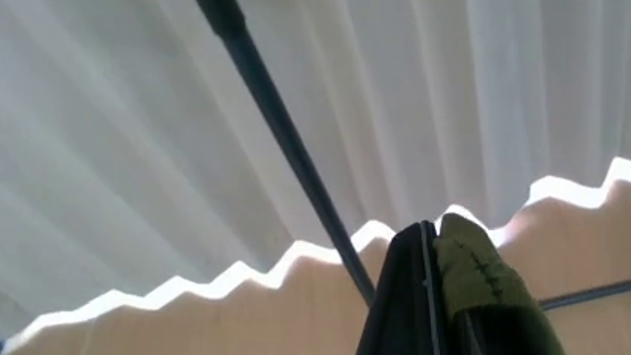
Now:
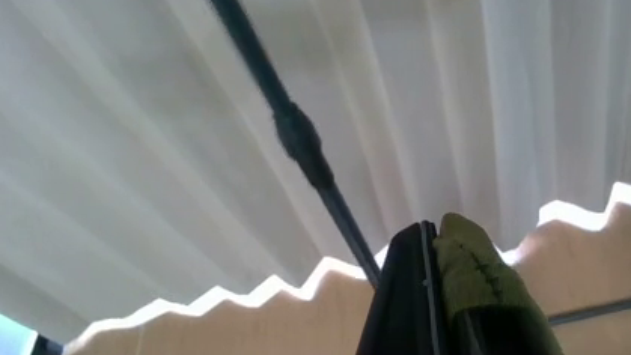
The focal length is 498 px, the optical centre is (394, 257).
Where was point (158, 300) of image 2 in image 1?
[113, 291]
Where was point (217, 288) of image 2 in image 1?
[177, 277]
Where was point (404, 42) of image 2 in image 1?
out of view
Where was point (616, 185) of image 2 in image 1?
[615, 161]
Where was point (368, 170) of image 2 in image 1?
[339, 132]
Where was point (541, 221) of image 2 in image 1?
[532, 199]
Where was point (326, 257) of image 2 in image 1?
[297, 241]
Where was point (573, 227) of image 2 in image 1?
[568, 205]
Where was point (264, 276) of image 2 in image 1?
[228, 263]
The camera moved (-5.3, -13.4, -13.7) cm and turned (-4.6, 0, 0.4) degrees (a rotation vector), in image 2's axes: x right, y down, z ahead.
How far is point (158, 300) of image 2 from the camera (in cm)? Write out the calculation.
Same point in image 1: (113, 291)
Lens distortion: small
Without the rotation = (113, 291) rotated by (4.6, 0, -0.4) degrees = (114, 253)
Parallax in y = 253 - 300 = -47 px
Pixels from centre = 253 - 257 = -4 px
Depth = (focal length * move down - pixels from centre * move ahead) / parallax = (498 * (-13.4) - (-4) * (-13.7)) / (-47) = (-6673.2 - 54.8) / (-47) = -6728 / (-47) = 143.1 cm
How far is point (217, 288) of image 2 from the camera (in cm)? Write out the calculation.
Same point in image 1: (177, 277)
Lens distortion: small
Without the rotation = (177, 277) rotated by (4.6, 0, -0.4) degrees = (177, 239)
Parallax in y = 239 - 288 = -49 px
Pixels from centre = 239 - 257 = -18 px
Depth = (focal length * move down - pixels from centre * move ahead) / parallax = (498 * (-13.4) - (-18) * (-13.7)) / (-49) = (-6673.2 - 246.6) / (-49) = -6919.8 / (-49) = 141.2 cm
